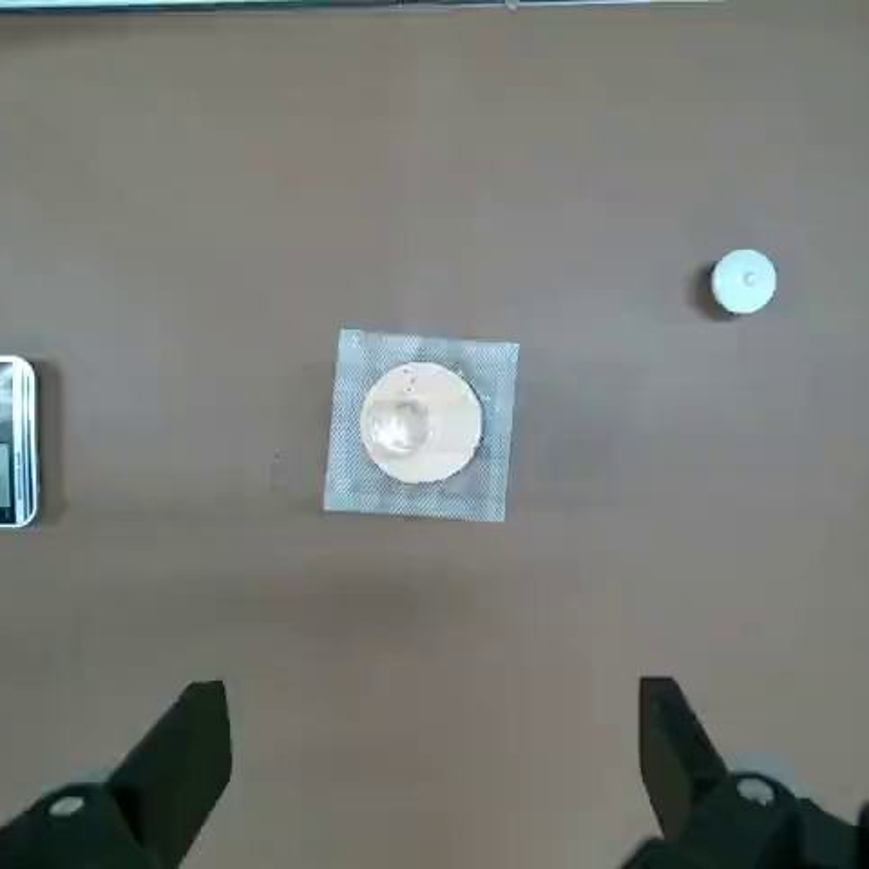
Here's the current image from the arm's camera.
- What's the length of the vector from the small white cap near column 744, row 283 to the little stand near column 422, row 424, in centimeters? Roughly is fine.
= 29
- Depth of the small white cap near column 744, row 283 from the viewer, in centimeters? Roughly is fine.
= 57
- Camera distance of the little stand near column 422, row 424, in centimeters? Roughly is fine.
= 48
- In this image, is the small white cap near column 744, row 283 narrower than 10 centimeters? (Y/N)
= Y
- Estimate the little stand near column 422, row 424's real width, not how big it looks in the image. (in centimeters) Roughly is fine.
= 8
